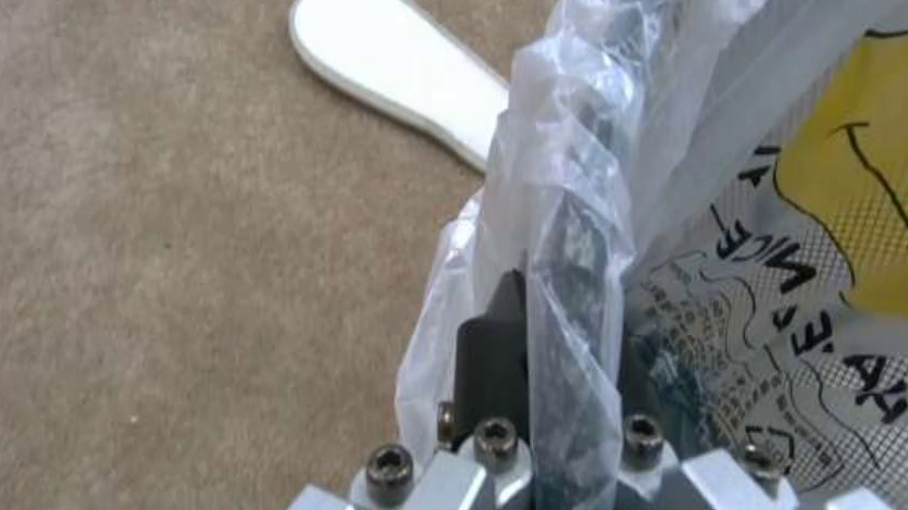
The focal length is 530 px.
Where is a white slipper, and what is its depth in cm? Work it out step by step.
Location: (362, 35)
Opposite edges: (376, 108), (429, 16)
Size in pixels = sqrt((429 - 376)^2 + (108 - 16)^2) = 106 px
Real size: about 10.0 cm
Distance = focal length * real size / size in pixels = 530 * 10.0 / 106 = 50.0 cm
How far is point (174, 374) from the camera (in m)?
0.390
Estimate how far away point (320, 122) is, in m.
0.504
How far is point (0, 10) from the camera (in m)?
0.477
